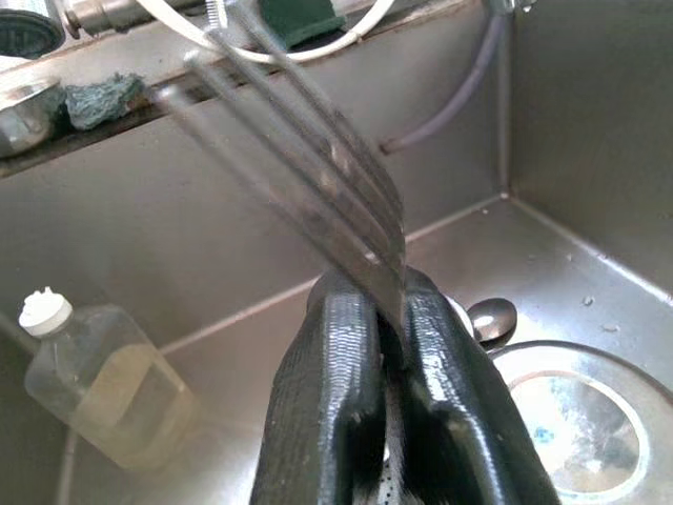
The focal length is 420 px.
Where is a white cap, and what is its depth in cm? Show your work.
Location: (45, 312)
Edge pixels: (27, 296), (57, 327)
Apparent size = sqrt((57 - 27)**2 + (327 - 296)**2) = 43 px
Real size ~ 2.8 cm
Distance from the camera = focal length * real size / apparent size = 420 * 2.8 / 43 = 27.3 cm
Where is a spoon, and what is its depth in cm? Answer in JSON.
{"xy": [492, 316], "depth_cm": 36.0}
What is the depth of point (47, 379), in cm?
26.5
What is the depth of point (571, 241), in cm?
40.2
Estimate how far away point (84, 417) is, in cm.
28.7
